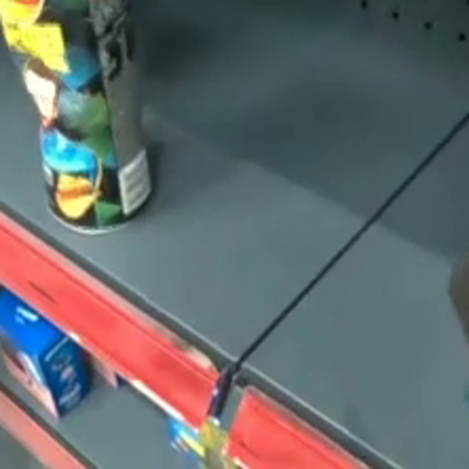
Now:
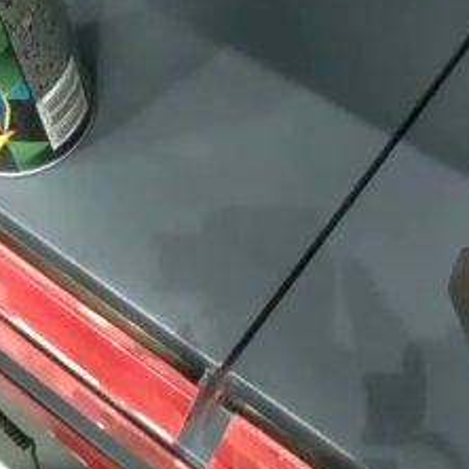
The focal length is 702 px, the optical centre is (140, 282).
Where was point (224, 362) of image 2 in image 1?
[239, 358]
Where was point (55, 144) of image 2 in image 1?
[126, 210]
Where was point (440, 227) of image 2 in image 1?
[401, 278]
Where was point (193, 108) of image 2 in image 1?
[224, 197]
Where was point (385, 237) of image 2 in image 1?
[360, 283]
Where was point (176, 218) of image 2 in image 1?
[208, 264]
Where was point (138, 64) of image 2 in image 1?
[186, 169]
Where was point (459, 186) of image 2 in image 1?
[415, 253]
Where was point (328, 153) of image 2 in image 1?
[320, 228]
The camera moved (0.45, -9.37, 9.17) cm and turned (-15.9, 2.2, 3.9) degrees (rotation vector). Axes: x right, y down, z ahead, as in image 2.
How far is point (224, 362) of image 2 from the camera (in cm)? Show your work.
Same point in image 1: (239, 358)
Lens distortion: small
Without the rotation = (239, 358) rotated by (15.9, -2.2, -3.9) degrees = (211, 156)
Shift in y = 156 - 362 = -206 px
Pixels from centre = 156 - 282 = -126 px
Depth = (focal length * move down - pixels from centre * move ahead) / shift = (702 * (-9.37) - (-126) * 9.17) / (-206) = (-6577.74 - (-1155.42)) / (-206) = -5422.32 / (-206) = 26.3 cm
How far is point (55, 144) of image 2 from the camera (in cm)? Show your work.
Same point in image 1: (126, 210)
Lens distortion: small
Without the rotation = (126, 210) rotated by (15.9, -2.2, -3.9) degrees = (85, 4)
Shift in y = 4 - 144 = -140 px
Pixels from centre = 4 - 282 = -278 px
Depth = (focal length * move down - pixels from centre * move ahead) / shift = (702 * (-9.37) - (-278) * 9.17) / (-140) = (-6577.74 - (-2549.26)) / (-140) = -4028.48 / (-140) = 28.8 cm
